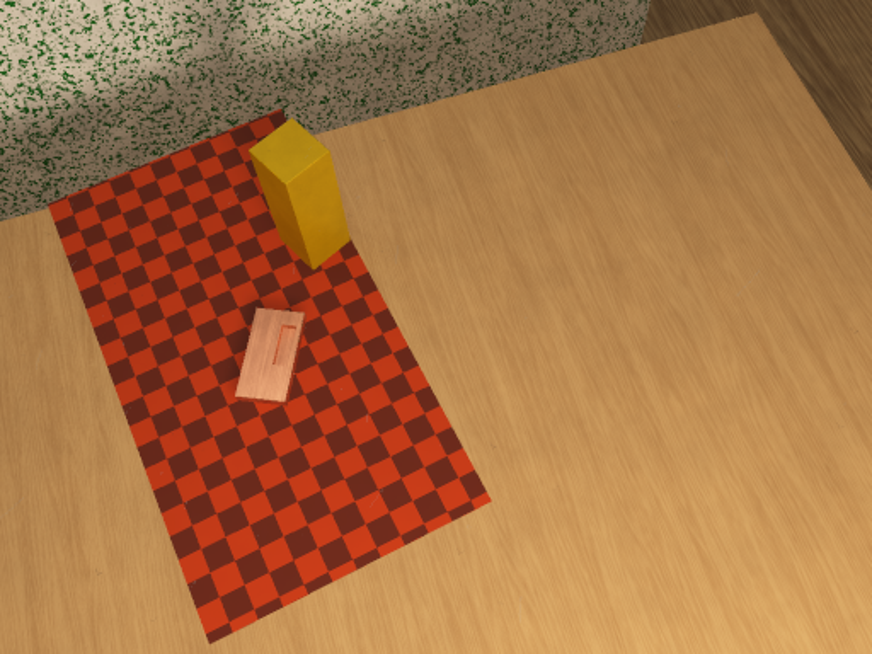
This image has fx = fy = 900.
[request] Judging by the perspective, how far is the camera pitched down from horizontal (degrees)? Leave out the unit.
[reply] 64
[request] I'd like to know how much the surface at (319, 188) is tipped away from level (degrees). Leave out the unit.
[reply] 90
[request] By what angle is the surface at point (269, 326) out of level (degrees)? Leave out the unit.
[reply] 1
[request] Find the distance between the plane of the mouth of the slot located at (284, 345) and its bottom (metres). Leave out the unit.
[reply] 0.008
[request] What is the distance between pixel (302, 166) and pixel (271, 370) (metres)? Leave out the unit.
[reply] 0.209
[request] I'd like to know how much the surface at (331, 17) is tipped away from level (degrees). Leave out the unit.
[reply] 90
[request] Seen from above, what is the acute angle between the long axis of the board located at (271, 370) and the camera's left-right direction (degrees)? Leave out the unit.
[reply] 82
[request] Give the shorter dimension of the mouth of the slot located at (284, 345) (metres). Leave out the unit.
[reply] 0.015
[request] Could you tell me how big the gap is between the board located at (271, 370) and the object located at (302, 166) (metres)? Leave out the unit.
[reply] 0.055
